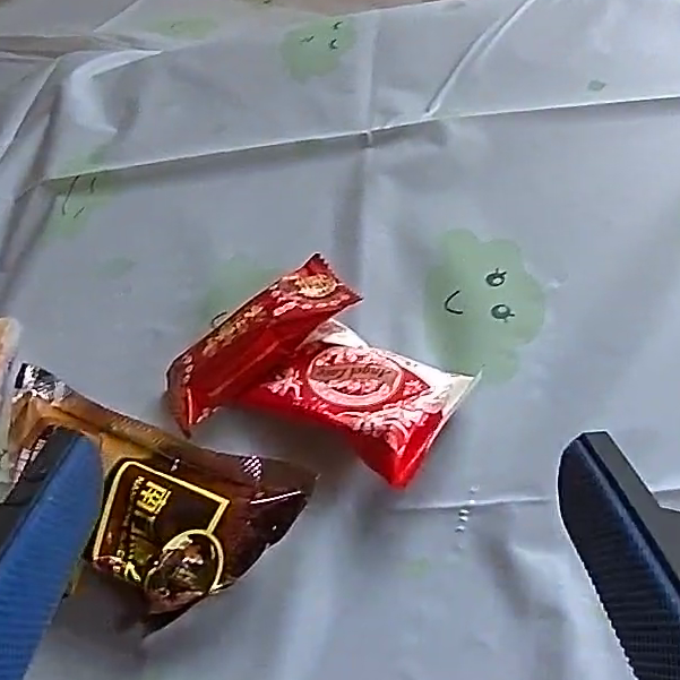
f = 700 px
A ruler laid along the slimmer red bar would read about 7.7 cm.
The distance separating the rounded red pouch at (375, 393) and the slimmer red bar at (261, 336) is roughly 4.6 cm.
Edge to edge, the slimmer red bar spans 2.6 cm.
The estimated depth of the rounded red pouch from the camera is 21.9 cm.
